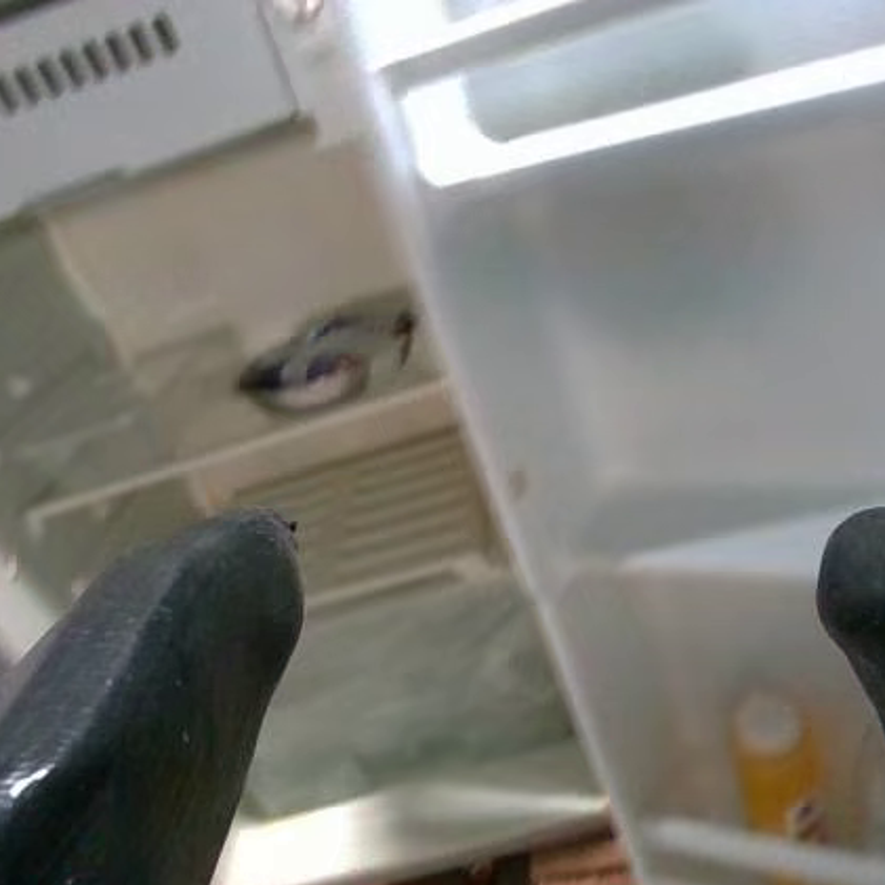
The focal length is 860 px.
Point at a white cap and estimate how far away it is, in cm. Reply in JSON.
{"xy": [768, 724], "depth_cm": 53.4}
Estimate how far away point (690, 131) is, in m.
0.30
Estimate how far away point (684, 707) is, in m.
0.57
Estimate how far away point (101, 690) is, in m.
0.06
